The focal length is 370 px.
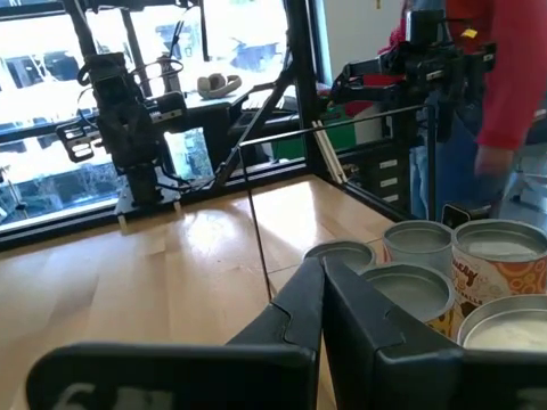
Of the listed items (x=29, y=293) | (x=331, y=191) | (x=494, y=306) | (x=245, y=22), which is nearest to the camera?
(x=494, y=306)

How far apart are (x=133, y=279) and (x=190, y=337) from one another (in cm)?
17.5

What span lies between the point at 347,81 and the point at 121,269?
789 millimetres

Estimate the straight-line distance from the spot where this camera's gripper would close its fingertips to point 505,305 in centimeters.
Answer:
9.6

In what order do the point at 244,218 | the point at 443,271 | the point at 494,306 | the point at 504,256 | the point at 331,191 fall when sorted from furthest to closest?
the point at 331,191 > the point at 244,218 > the point at 443,271 > the point at 504,256 > the point at 494,306

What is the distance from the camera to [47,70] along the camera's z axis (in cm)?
275.1

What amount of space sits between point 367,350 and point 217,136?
1.203 meters

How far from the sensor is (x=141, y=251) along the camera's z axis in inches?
23.18

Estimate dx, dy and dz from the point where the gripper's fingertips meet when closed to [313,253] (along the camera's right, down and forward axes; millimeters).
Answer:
(24, 24, 230)

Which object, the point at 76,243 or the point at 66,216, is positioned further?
the point at 66,216

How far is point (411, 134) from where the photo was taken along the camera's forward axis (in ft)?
2.913

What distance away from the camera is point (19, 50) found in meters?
2.705

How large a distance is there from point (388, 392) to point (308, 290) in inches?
1.14

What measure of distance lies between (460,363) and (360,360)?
3.5 cm

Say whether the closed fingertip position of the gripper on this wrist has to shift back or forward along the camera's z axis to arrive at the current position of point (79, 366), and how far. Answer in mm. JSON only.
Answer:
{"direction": "back", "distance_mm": 73}

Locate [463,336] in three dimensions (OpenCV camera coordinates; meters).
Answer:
(0.076, 0.053, 0.144)

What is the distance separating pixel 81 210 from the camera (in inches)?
31.33

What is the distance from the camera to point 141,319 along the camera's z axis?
0.417 m

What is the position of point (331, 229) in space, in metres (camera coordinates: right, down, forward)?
(0.086, 0.036, 0.546)

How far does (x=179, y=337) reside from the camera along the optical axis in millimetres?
378

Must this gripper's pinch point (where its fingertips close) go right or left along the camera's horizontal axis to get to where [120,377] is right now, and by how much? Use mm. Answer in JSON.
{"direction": "left", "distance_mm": 28}

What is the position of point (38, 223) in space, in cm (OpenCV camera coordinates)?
(-47.9, 3.9, 76.0)

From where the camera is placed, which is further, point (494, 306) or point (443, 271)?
point (443, 271)

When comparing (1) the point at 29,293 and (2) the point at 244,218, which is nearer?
(1) the point at 29,293

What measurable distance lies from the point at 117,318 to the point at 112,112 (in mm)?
317

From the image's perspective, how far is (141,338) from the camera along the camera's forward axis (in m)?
0.387

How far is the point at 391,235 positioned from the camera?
1.137 ft
